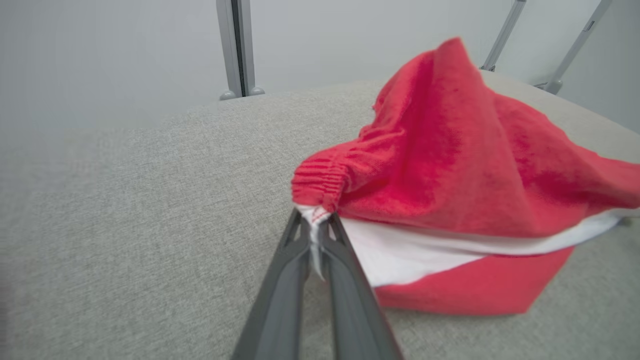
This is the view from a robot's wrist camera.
Measured from the camera, the farther of the point at 99,242 and the point at 237,74 is the point at 237,74.
From the camera's viewpoint, the closer of the point at 144,119 and the point at 548,317 is the point at 548,317.
Comparing the point at 313,75 and the point at 582,332, the smaller distance from the camera belongs to the point at 582,332.
Straight-line distance, the point at 313,75 to the point at 518,262: 0.644 m.
The estimated depth of the point at 518,262 from the camera is 0.143 m.
The actual distance between the point at 144,119 and the point at 548,317 is close to 0.360 m.
